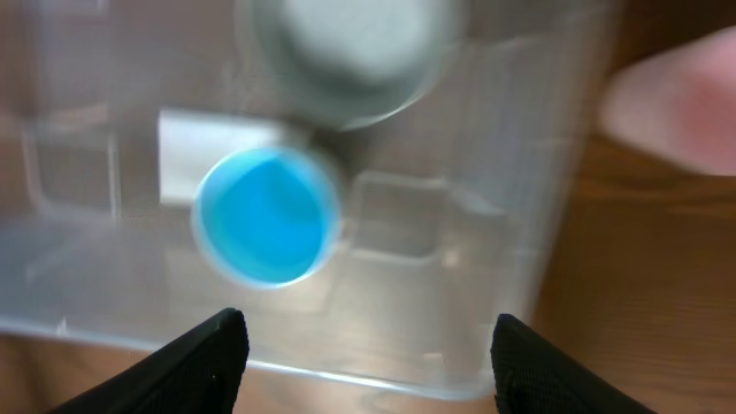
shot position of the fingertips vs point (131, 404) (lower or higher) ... higher
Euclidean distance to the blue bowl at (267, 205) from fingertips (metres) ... 0.152
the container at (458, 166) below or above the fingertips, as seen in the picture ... above
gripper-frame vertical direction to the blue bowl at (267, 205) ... down
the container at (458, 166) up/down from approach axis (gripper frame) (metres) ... down: 0.023
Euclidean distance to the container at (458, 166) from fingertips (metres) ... 0.223
